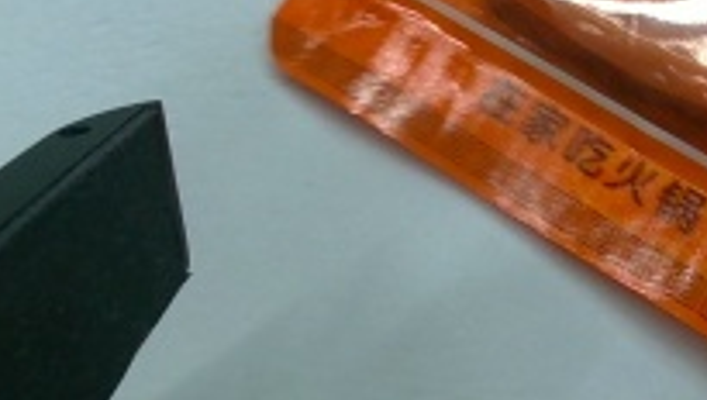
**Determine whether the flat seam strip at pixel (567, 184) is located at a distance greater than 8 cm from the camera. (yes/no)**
yes

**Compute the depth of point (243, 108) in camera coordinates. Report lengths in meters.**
around 0.153 m

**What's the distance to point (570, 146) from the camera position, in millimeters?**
around 133 mm

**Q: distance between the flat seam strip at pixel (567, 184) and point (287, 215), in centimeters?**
around 5.2 cm

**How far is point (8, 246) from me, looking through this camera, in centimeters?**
around 6.8 cm

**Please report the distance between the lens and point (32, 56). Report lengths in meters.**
around 0.161 m

